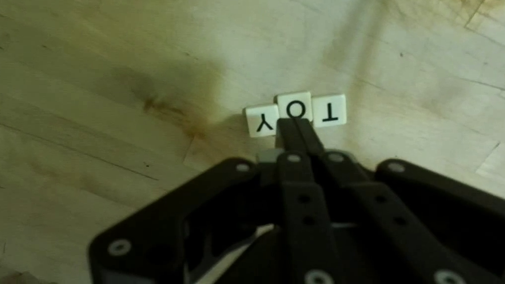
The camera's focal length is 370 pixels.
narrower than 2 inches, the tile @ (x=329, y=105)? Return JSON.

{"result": true}

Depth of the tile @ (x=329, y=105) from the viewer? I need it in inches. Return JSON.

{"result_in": 8.2}

